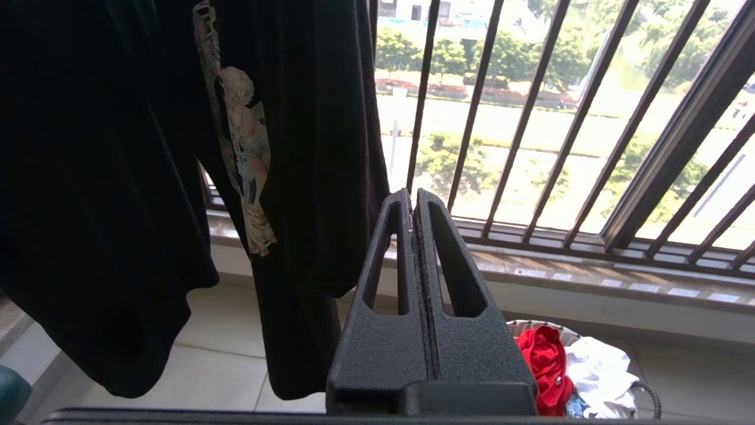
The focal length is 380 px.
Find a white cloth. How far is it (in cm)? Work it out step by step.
Location: (596, 360)
Edges: (570, 377), (637, 377)
Size in the image = 637 − 570 = 67 px
Actual size ≈ 14.6 cm
Distance = focal length × actual size / size in the image = 380 × 14.6 / 67 = 82.8 cm
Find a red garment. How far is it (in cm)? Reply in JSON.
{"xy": [538, 341], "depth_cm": 88.7}
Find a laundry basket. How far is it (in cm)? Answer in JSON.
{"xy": [570, 337], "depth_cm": 94.9}
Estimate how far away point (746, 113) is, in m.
0.88
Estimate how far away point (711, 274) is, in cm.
116.3
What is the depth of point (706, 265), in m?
1.15
